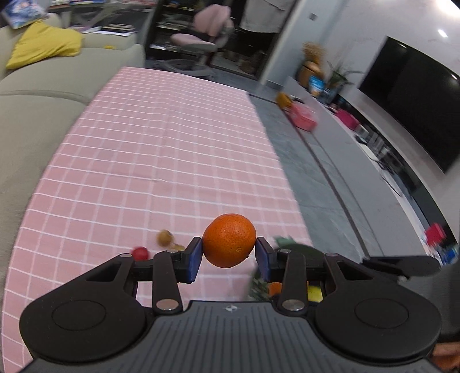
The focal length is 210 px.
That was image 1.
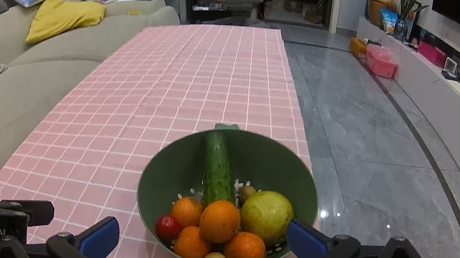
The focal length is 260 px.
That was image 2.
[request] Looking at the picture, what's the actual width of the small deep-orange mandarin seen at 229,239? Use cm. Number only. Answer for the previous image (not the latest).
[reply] 4.1
